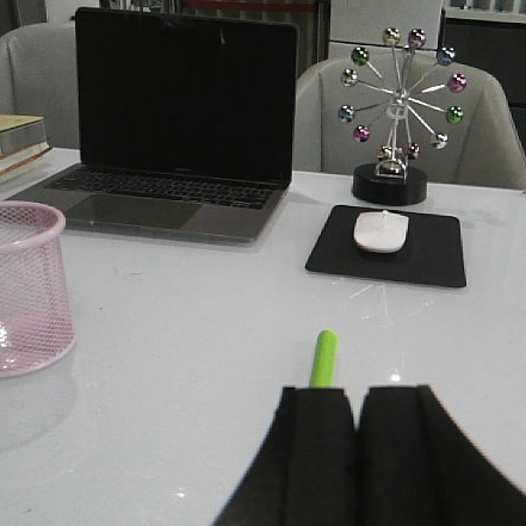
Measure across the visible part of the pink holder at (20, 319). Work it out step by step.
Physical size ≈ 12.7 cm
Opposite edges: (22, 202), (22, 372)
Size in the image = 372 - 202 = 170 px
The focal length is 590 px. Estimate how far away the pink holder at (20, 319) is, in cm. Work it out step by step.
Distance = focal length × physical size / size in the image = 590 × 12.7 / 170 = 44.1 cm
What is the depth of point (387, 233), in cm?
64.2
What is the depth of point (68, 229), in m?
0.65
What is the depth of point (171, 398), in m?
0.40
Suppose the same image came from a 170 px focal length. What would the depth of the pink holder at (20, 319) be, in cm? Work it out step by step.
Distance = focal length × physical size / size in the image = 170 × 12.7 / 170 = 12.7 cm
